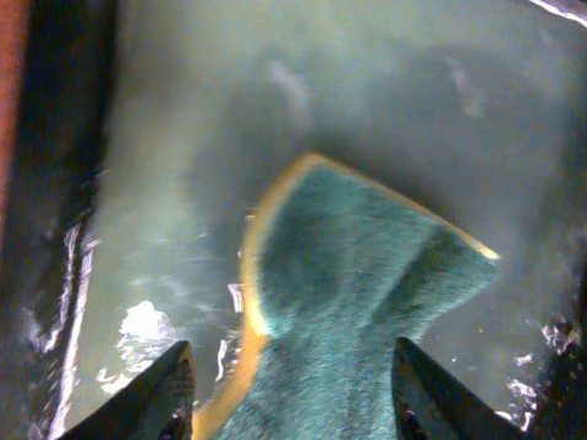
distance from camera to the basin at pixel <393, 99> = 5 in.
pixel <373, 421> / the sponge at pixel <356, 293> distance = 2 in.
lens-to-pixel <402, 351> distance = 3 in.
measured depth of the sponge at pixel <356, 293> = 6 in.
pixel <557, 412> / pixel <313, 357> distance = 4 in.
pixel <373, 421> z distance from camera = 6 in.
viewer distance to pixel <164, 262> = 6 in.
